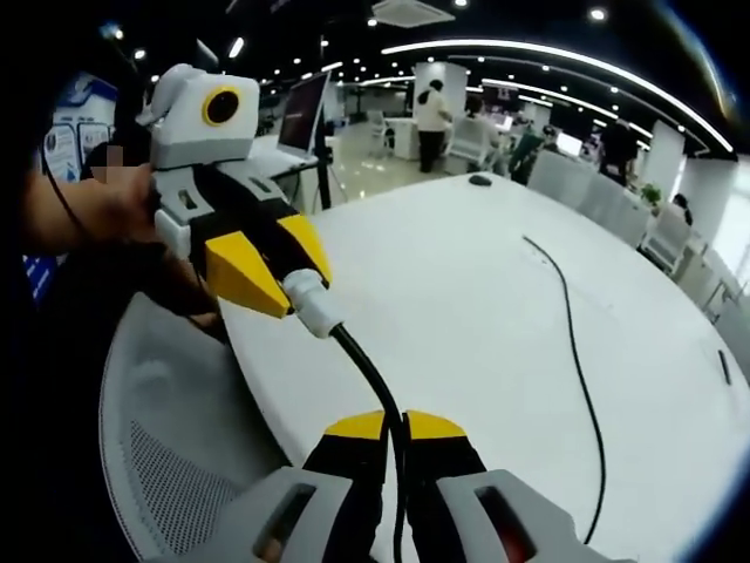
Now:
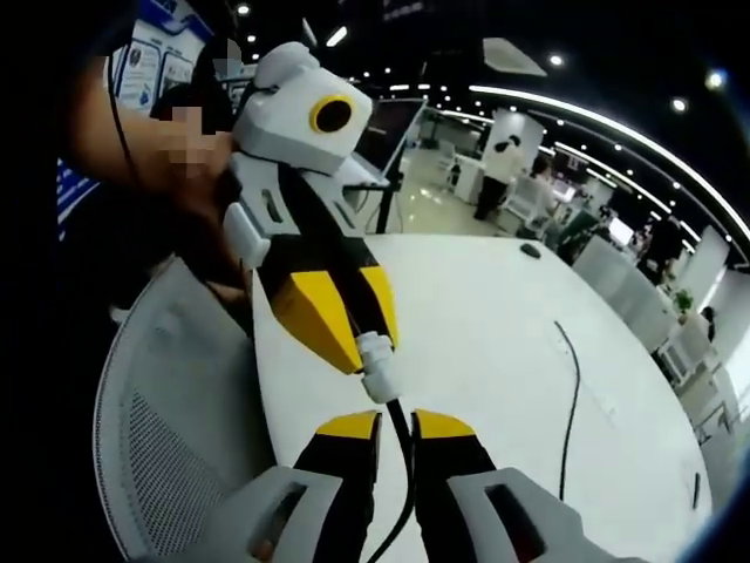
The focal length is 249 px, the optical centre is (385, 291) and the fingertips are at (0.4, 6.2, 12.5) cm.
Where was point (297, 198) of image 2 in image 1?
[211, 186]
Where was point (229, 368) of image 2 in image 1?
[219, 384]
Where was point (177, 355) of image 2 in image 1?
[165, 383]
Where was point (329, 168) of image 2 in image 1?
[239, 152]
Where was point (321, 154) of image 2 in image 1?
[225, 143]
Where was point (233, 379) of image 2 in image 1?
[225, 390]
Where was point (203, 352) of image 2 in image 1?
[190, 375]
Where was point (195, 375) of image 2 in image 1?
[187, 398]
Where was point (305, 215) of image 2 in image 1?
[219, 195]
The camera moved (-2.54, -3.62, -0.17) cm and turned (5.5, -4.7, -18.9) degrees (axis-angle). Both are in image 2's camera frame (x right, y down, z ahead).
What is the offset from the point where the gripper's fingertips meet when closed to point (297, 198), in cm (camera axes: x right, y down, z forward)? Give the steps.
Match in image 1: (211, 186)
Lens distortion: too large to triangulate
Depth: about 13.3 cm
Right of the camera: about -5.3 cm
Down from the camera: about -5.5 cm
Offset = (right, down, depth) - fingertips = (-5.3, -5.5, 13.3) - (0.4, 6.2, 12.5) = (-5.7, -11.7, 0.8) cm
If I closed now, would that point be between the fingertips? no
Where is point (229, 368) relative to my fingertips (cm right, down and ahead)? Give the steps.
Match in image 1: (219, 384)
Lens distortion: too large to triangulate
Depth: about 27.2 cm
Right of the camera: about -20.9 cm
Down from the camera: about 10.3 cm
Offset = (right, down, depth) - fingertips = (-20.9, 10.3, 27.2) - (0.4, 6.2, 12.5) = (-21.3, 4.1, 14.7) cm
If I closed now, would that point be between the fingertips? no
